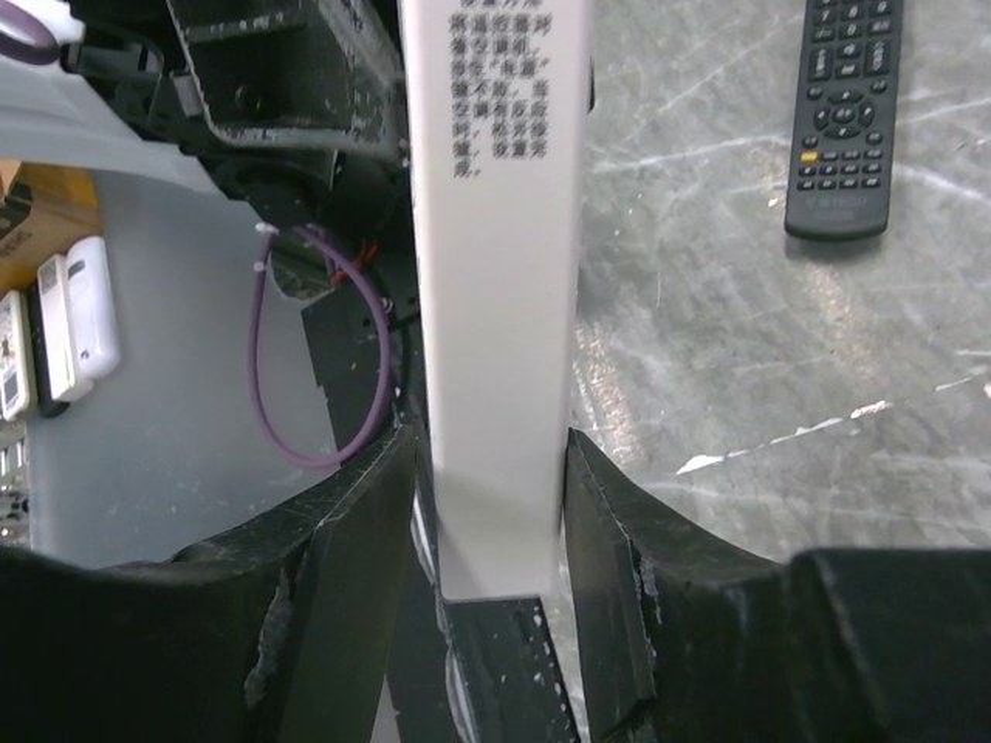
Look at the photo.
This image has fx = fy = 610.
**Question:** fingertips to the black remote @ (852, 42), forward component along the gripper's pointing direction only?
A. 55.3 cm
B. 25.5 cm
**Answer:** B

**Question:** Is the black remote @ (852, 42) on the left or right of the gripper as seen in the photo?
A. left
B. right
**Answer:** B

